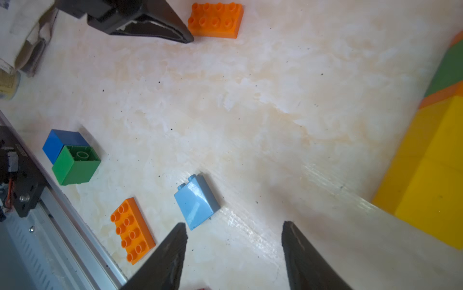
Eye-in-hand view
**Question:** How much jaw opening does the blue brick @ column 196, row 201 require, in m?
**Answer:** 0.036 m

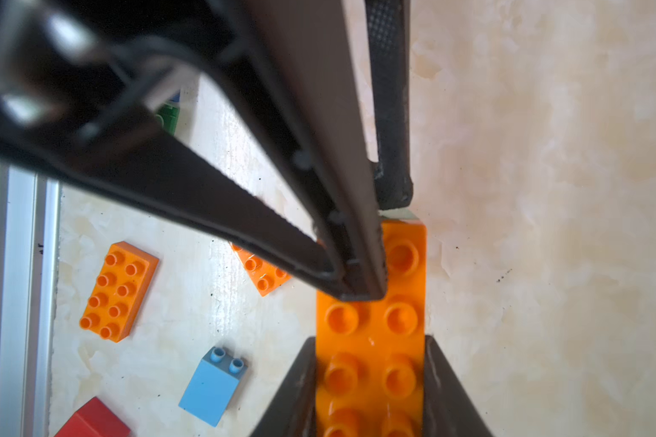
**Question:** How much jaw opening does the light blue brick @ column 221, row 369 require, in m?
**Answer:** 0.032 m

